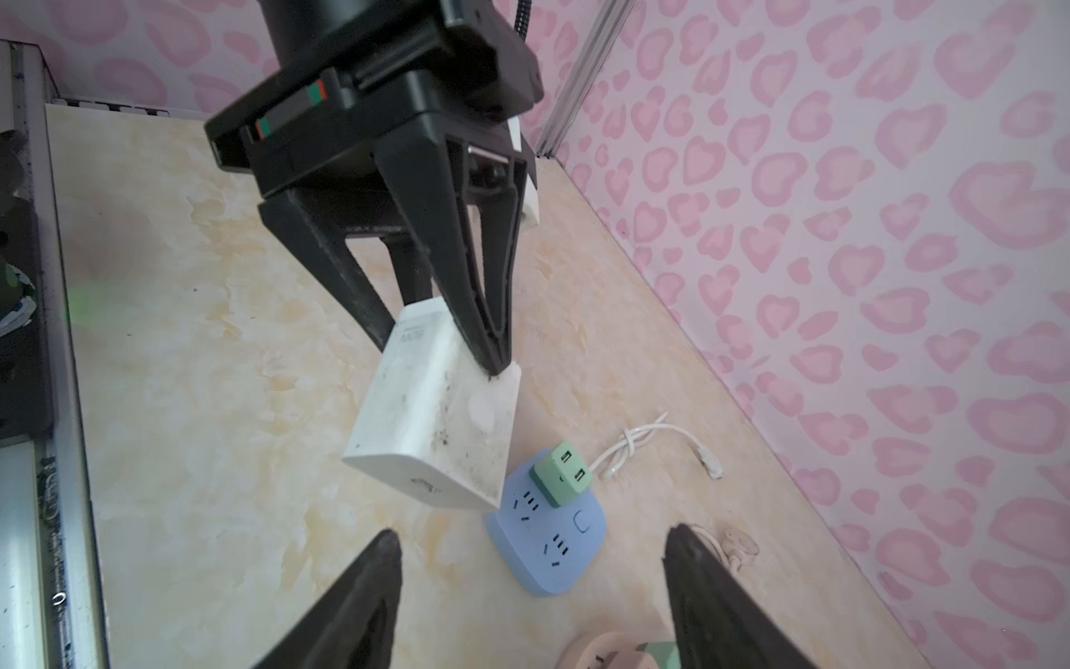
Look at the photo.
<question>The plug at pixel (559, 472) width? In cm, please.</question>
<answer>Close to 4.7 centimetres.</answer>
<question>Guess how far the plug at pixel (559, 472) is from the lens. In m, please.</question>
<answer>0.317 metres, roughly.</answer>
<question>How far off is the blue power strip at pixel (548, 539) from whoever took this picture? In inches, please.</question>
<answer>12.8 inches from the camera.</answer>
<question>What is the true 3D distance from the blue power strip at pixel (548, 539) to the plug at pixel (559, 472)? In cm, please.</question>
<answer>I'd say 5.8 centimetres.</answer>
